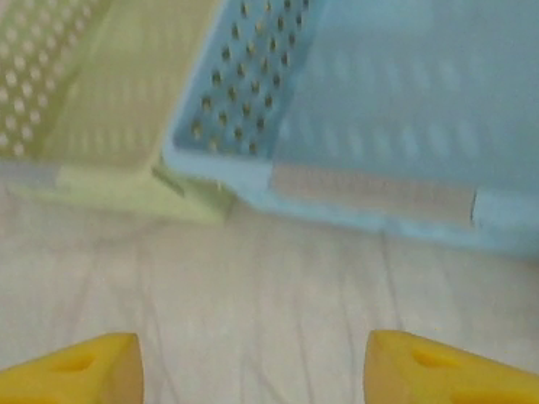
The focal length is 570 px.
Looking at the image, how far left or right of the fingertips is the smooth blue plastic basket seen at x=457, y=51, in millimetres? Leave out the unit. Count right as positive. 115
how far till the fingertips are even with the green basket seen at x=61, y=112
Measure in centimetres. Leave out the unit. 35.8
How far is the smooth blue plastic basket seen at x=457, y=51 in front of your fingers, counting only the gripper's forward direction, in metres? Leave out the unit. 0.235
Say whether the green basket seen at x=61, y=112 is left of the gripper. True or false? True
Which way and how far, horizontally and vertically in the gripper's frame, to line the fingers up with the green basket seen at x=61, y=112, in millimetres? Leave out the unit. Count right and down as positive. (-150, 106)
